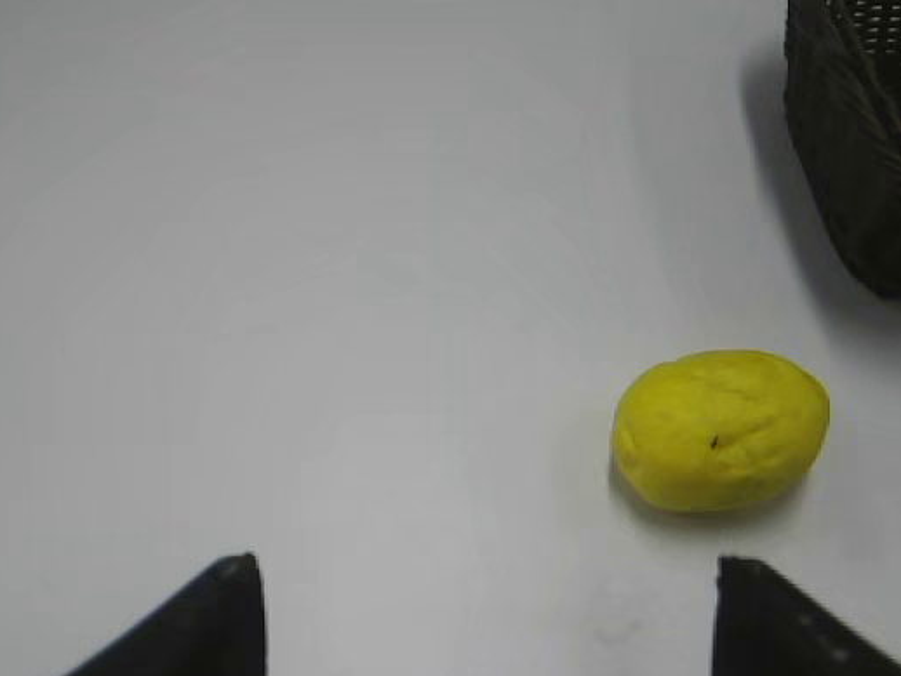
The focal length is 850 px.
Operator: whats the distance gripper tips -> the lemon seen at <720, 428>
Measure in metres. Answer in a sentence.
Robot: The distance separating the lemon seen at <720, 428> from the fingertips is 0.213 m.
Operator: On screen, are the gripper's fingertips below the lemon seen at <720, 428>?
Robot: Yes.
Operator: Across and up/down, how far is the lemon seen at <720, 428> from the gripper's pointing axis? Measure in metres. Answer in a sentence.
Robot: To center the lemon seen at <720, 428> on the tool axis, the gripper moves 0.087 m right and 0.049 m down.
